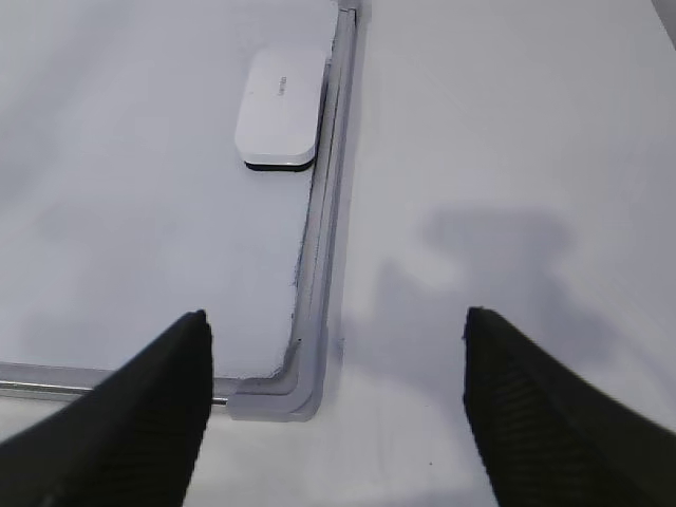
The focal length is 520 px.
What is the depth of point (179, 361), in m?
0.10
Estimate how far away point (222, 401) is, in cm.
29.4
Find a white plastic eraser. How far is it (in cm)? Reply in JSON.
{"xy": [278, 121], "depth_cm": 39.6}
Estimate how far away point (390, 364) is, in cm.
32.1
